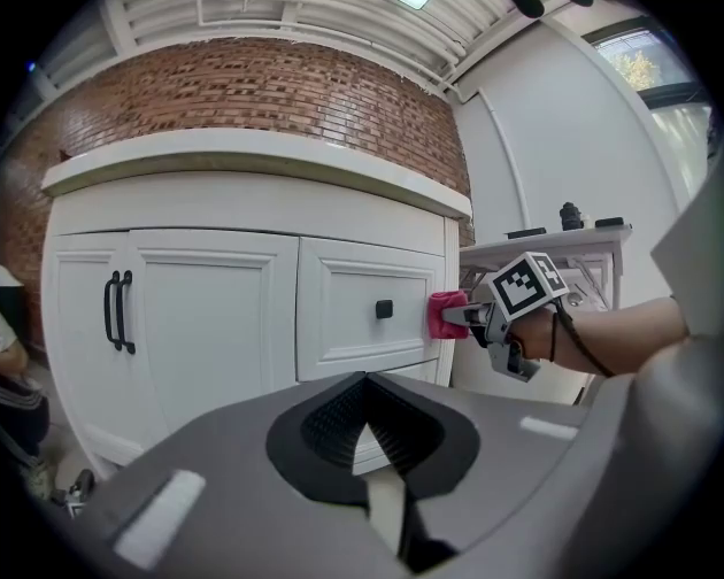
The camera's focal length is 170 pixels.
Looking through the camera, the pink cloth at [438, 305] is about 31.1 centimetres away.
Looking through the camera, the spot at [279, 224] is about 23.0 centimetres away.
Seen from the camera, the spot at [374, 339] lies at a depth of 29.8 centimetres.
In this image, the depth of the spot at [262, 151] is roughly 17.5 centimetres.
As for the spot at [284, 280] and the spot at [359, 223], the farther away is the spot at [359, 223].
